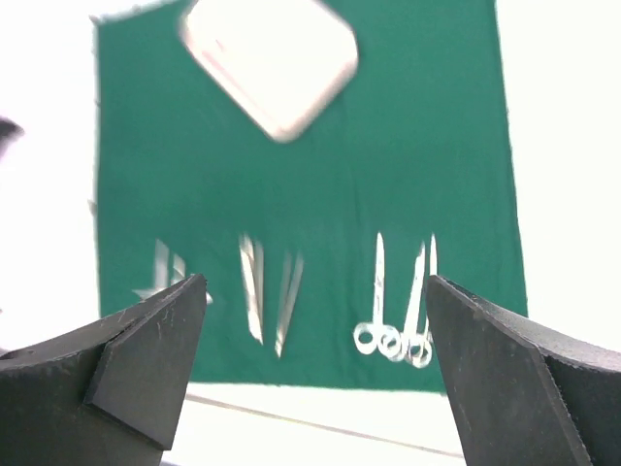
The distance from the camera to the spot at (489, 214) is 0.425 meters.
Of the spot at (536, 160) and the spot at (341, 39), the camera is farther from the spot at (341, 39).
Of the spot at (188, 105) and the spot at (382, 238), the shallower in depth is the spot at (382, 238).
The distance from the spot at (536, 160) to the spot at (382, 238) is 0.188 meters.
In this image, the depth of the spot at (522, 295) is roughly 0.410 meters.
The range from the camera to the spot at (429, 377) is 0.435 meters.
